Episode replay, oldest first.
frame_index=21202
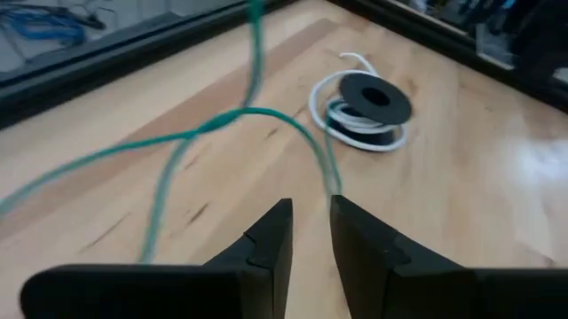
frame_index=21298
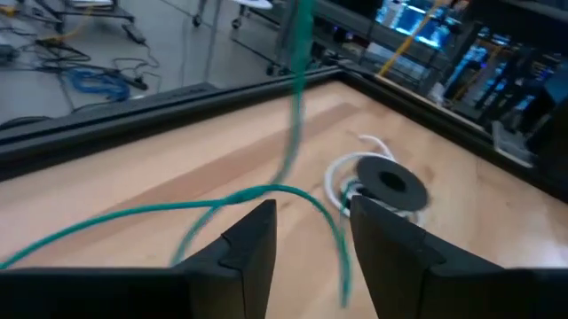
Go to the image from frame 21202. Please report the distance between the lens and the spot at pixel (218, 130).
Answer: Approximately 215 mm
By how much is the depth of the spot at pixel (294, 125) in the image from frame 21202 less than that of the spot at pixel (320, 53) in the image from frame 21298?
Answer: 2647 mm
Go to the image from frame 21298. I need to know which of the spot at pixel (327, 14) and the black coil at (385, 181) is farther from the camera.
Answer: The spot at pixel (327, 14)
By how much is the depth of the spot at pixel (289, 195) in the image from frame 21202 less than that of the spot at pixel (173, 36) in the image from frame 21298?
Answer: 2349 mm
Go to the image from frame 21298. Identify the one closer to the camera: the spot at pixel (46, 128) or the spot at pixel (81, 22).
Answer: The spot at pixel (46, 128)
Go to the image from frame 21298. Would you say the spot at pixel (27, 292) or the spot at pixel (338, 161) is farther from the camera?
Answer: The spot at pixel (338, 161)
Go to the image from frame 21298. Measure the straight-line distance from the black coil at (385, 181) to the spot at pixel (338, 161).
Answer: Approximately 49 mm
